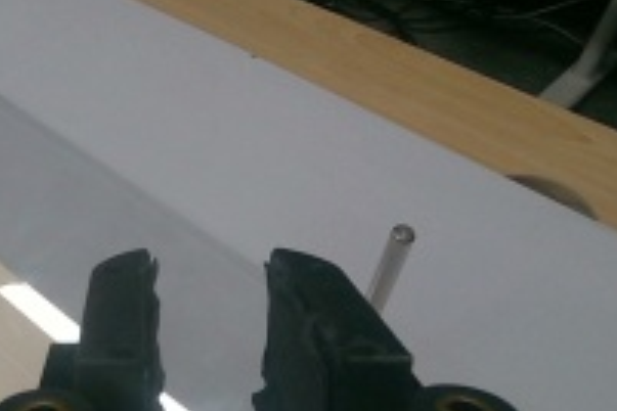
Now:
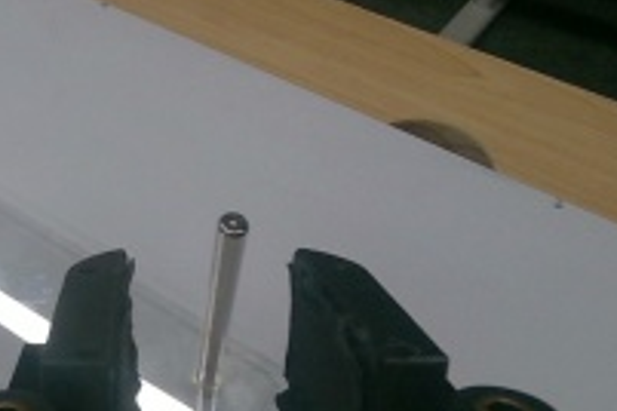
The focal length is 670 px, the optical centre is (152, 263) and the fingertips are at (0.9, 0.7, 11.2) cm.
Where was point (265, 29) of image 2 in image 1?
[389, 86]
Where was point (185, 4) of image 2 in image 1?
[318, 60]
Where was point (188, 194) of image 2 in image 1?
[323, 221]
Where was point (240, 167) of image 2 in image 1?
[368, 203]
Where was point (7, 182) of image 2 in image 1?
[177, 198]
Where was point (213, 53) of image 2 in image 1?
[347, 104]
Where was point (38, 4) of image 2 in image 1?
[196, 52]
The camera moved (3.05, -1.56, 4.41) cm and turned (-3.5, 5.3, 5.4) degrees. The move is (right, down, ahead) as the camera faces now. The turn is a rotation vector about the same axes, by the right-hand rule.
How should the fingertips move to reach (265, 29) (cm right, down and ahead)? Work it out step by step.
Match in image 1: (389, 86)
Lens distortion: small
Without the rotation = (389, 86) rotated by (3.5, -5.3, -5.4) degrees = (306, 28)
Parallax in x = 306 - 265 = 41 px
Pixels from centre = 306 - 152 = 154 px
Depth = (focal length * move right - pixels from centre * move ahead) / parallax = (670 * 3.05 - 154 * 4.41) / 41 = (2043.5 - 679.14) / 41 = 1364.36 / 41 = 33.3 cm
Right of the camera = (x - centre x) * depth / focal length = (265 - 152) * 33.3 / 670 = 5.6 cm
Down from the camera = (y - centre y) * depth / focal length = (29 - 263) * 33.3 / 670 = -11.6 cm
Offset = (right, down, depth) - fingertips = (5.6, -11.6, 33.3) - (0.9, 0.7, 11.2) = (4.7, -12.3, 22.1) cm
If I closed now, would that point be between the fingertips? no
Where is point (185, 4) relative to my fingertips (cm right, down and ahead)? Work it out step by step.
Match in image 1: (318, 60)
Lens distortion: small
Without the rotation = (318, 60) rotated by (3.5, -5.3, -5.4) degrees = (235, 6)
Parallax in x = 235 - 185 = 50 px
Pixels from centre = 235 - 152 = 83 px
Depth = (focal length * move right - pixels from centre * move ahead) / parallax = (670 * 3.05 - 83 * 4.41) / 50 = (2043.5 - 366.03) / 50 = 1677.47 / 50 = 33.5 cm
Right of the camera = (x - centre x) * depth / focal length = (185 - 152) * 33.5 / 670 = 1.6 cm
Down from the camera = (y - centre y) * depth / focal length = (4 - 263) * 33.5 / 670 = -12.9 cm
Offset = (right, down, depth) - fingertips = (1.6, -12.9, 33.5) - (0.9, 0.7, 11.2) = (0.7, -13.6, 22.3) cm
If I closed now, would that point be between the fingertips? no
